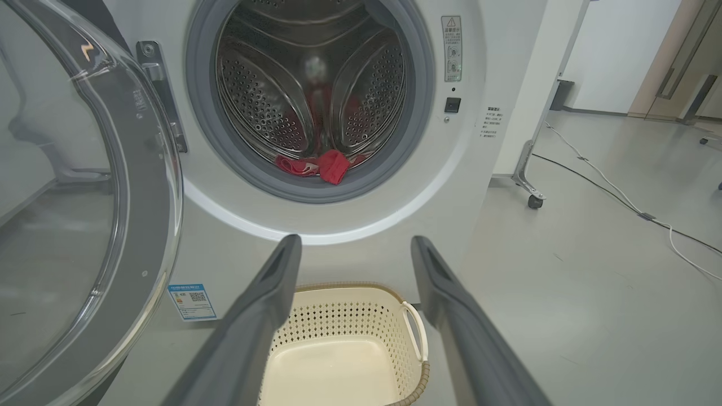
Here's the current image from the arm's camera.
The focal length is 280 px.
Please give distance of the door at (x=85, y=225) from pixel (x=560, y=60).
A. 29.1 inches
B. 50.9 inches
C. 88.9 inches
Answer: B.
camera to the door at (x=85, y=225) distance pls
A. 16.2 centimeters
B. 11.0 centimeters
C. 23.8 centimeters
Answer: C.
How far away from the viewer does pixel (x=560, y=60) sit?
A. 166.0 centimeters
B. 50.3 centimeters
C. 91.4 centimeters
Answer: C.
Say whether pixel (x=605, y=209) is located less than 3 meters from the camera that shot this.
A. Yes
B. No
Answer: A.
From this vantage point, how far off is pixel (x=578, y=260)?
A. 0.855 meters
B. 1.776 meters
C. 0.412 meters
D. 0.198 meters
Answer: A.
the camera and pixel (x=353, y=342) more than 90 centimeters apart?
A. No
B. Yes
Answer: A.
